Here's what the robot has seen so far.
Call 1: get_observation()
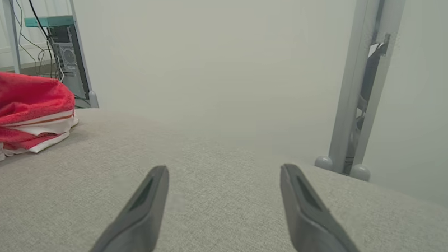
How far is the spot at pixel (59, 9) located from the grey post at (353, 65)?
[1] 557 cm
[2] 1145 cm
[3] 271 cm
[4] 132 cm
[3] 271 cm

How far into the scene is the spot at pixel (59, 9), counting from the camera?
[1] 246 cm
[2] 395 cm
[1] 246 cm

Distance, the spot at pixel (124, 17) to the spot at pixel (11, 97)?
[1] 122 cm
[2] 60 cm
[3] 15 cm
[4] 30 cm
[2] 60 cm

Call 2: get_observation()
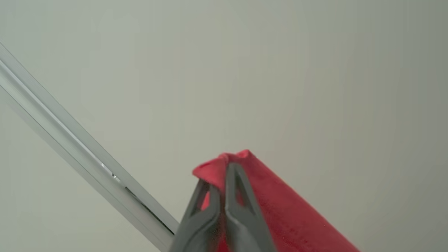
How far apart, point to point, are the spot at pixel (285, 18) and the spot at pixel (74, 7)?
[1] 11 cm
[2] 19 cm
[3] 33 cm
[3] 33 cm

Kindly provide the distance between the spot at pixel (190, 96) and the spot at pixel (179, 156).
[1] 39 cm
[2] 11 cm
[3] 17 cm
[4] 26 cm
[2] 11 cm

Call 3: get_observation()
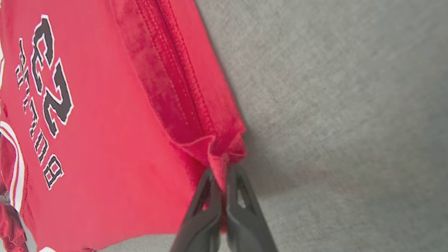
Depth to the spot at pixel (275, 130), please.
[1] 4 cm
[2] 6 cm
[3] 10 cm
[3] 10 cm

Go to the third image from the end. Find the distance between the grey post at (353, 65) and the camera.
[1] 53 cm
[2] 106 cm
[1] 53 cm

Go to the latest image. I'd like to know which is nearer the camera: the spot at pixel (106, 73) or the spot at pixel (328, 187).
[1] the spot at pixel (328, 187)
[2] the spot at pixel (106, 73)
[1] the spot at pixel (328, 187)

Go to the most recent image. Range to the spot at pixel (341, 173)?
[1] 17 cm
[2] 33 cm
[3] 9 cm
[3] 9 cm

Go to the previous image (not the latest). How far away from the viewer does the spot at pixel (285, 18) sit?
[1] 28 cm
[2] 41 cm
[2] 41 cm

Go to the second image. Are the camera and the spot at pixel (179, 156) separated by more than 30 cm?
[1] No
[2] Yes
[2] Yes

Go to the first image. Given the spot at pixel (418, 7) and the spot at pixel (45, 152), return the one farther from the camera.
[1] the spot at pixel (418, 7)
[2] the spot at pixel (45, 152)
[1] the spot at pixel (418, 7)

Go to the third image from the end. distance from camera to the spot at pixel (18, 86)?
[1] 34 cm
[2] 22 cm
[1] 34 cm

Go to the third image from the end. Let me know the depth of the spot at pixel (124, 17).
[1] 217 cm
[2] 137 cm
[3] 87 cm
[3] 87 cm

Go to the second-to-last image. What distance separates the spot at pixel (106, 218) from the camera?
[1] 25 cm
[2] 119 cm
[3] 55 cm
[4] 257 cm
[3] 55 cm

